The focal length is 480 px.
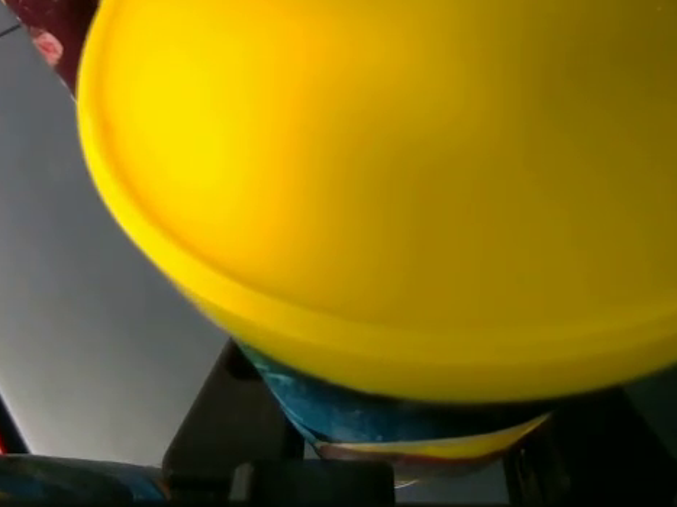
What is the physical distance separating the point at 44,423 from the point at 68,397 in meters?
0.01

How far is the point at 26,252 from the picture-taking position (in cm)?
28.8

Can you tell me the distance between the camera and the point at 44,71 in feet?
1.25

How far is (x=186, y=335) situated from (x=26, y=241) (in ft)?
0.42

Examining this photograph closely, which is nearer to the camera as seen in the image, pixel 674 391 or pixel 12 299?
pixel 674 391

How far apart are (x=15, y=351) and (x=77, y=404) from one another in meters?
0.05

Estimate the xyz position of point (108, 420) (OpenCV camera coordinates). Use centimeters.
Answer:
(-11.1, 8.1, 23.1)

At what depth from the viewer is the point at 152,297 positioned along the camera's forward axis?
0.870ft

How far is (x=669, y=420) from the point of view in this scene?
21.2 cm

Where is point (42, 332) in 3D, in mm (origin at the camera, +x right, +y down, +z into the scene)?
(-159, 43, 259)

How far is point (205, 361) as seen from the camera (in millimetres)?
242

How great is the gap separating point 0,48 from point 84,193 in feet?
0.65

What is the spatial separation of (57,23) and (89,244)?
0.13 metres

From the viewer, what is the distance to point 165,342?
250mm

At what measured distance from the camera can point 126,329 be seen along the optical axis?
0.840ft

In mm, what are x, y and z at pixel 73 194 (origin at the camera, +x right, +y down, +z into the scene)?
(-171, -38, 310)

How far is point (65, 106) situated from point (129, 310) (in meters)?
0.19

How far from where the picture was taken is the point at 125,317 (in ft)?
0.85

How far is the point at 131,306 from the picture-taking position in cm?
26.3
